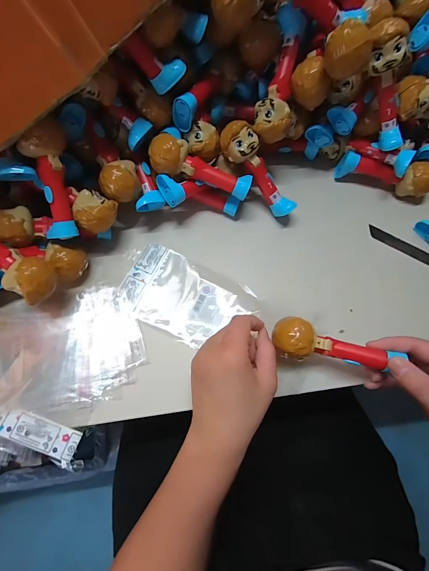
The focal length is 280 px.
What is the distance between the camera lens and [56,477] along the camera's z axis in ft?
1.80

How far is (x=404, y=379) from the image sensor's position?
0.829ft

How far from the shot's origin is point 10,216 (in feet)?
0.96

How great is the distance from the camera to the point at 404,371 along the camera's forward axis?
0.25 meters

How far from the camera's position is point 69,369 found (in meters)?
0.31

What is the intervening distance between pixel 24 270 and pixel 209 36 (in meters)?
0.30

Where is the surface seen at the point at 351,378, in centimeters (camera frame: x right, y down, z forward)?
(14.6, 9.9, 30.2)

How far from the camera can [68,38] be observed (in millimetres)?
216

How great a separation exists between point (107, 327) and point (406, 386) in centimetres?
30.4

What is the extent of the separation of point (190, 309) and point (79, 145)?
23.0 centimetres

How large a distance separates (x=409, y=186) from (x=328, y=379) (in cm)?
28.2

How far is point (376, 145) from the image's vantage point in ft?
1.21

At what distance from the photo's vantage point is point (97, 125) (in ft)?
1.03

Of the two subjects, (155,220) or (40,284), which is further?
(155,220)

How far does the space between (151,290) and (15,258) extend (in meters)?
0.14

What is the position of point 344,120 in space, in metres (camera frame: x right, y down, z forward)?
(0.158, -0.201, 0.344)

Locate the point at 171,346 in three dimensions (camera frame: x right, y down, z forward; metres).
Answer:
(-0.050, 0.071, 0.327)

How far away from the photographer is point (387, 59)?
0.29 m

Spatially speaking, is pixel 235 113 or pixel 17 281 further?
pixel 235 113

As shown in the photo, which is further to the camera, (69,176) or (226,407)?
(69,176)

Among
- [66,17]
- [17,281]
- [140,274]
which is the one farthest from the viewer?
[140,274]

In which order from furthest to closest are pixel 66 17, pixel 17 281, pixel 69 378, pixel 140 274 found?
pixel 140 274, pixel 69 378, pixel 17 281, pixel 66 17

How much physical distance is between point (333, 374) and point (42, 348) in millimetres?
320
